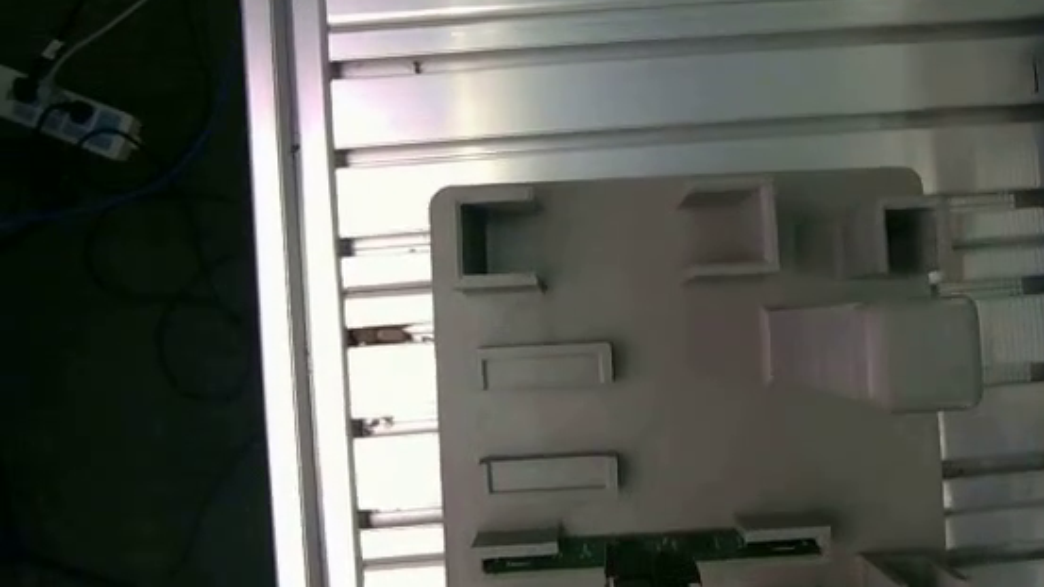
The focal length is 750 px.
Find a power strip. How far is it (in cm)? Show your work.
Position in the image: (106, 144)
Edge pixels: (55, 136), (72, 92)
Apparent size = √((72 - 55)² + (136 - 92)²) = 47 px
Physical size ≈ 7.1 cm
Depth = focal length · physical size / apparent size = 750 · 7.1 / 47 = 113.3 cm
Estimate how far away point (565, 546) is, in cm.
31.4
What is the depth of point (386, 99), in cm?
33.3
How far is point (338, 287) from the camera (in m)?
0.33
